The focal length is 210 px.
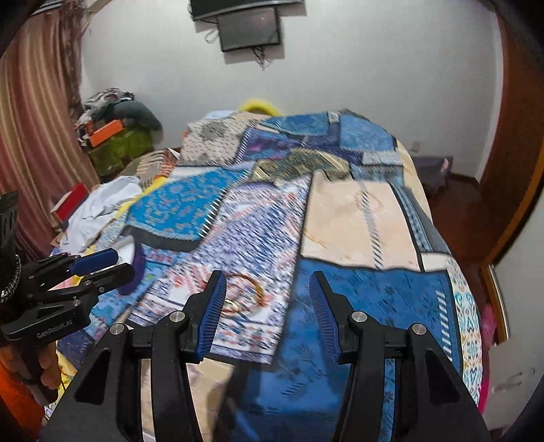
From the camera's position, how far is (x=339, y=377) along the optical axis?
12.7cm

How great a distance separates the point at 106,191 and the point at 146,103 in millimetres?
1100

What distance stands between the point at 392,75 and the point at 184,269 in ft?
5.26

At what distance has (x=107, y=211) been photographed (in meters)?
0.69

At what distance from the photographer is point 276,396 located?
0.377ft

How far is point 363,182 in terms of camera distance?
0.38 metres

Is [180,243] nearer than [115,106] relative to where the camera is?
Yes

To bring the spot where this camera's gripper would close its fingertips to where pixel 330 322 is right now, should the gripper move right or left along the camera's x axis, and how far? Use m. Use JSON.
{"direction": "right", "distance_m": 0.026}

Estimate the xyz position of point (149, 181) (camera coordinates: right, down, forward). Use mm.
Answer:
(-601, -226, 957)

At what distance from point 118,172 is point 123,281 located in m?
1.71

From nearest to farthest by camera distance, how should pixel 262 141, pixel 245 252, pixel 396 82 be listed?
1. pixel 245 252
2. pixel 262 141
3. pixel 396 82

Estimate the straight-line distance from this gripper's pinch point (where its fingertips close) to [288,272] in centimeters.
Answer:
9.8

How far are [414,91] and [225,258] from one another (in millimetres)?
1651

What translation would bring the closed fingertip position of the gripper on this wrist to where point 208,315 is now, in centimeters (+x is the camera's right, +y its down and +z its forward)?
(-2.5, 0.2, -4.8)

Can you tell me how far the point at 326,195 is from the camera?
33.1 cm

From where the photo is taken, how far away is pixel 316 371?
0.428ft

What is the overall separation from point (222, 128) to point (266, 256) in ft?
1.91

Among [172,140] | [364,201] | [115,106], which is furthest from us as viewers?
[172,140]

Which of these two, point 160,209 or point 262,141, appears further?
point 262,141

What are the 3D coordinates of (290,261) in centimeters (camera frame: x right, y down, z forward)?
(2.9, 4.1, 23.4)

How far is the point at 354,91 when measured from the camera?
1.13 metres

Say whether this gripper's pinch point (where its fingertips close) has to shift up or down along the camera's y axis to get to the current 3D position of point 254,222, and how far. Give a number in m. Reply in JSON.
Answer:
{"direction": "up", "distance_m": 0.040}

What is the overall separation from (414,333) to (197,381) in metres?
0.15

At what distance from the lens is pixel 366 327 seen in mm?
66

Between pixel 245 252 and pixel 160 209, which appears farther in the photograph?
pixel 160 209

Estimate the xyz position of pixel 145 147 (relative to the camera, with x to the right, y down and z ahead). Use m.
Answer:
(-1.059, -0.690, 1.554)

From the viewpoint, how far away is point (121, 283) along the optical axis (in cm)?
14.1
